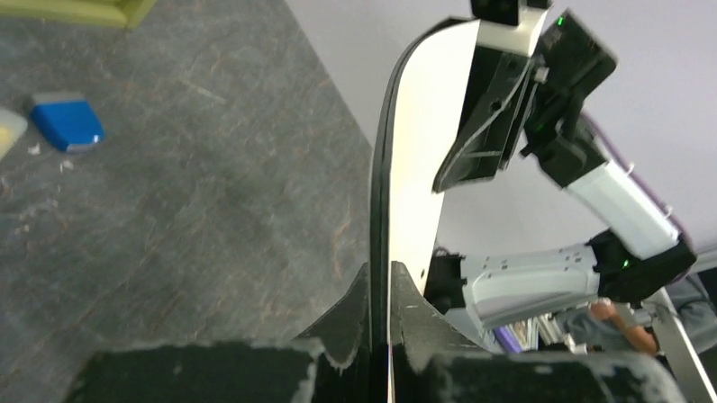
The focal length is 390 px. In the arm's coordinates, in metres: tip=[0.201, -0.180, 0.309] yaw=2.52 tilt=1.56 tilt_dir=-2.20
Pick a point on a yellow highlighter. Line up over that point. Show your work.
Yellow highlighter: at (12, 120)
Going straight down, the gripper lands at: (83, 399)
Error right in the image: about -0.143 m
Error up in the image: about 0.189 m
Image right, in the arm's axes = (cos(yaw), sin(yaw)) = (cos(2.52), sin(2.52)) = (-0.813, 0.582)
Image up, in the arm's axes = (-sin(yaw), cos(yaw)) = (-0.582, -0.813)
Move = error right * image right + error up * image up = -0.143 * (-0.813, 0.582) + 0.189 * (-0.582, -0.813) = (0.006, -0.237) m
Goal = tip + move = (0.201, -0.180) + (0.006, -0.237) = (0.207, -0.417) m
Distance to move = sqrt(0.006^2 + (-0.237)^2) = 0.237 m
Lined up before the move (within 0.02 m)? 0.237 >= 0.02, so no
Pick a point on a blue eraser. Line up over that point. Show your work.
Blue eraser: at (62, 114)
Going straight down, the gripper lands at: (83, 399)
Error right in the image: about -0.120 m
Error up in the image: about 0.216 m
Image right, in the arm's axes = (cos(yaw), sin(yaw)) = (cos(2.52), sin(2.52)) = (-0.813, 0.582)
Image up, in the arm's axes = (-sin(yaw), cos(yaw)) = (-0.582, -0.813)
Move = error right * image right + error up * image up = -0.120 * (-0.813, 0.582) + 0.216 * (-0.582, -0.813) = (-0.028, -0.245) m
Goal = tip + move = (0.201, -0.180) + (-0.028, -0.245) = (0.173, -0.425) m
Distance to move = sqrt((-0.028)^2 + (-0.245)^2) = 0.247 m
Lined up before the move (within 0.02 m)? 0.247 >= 0.02, so no
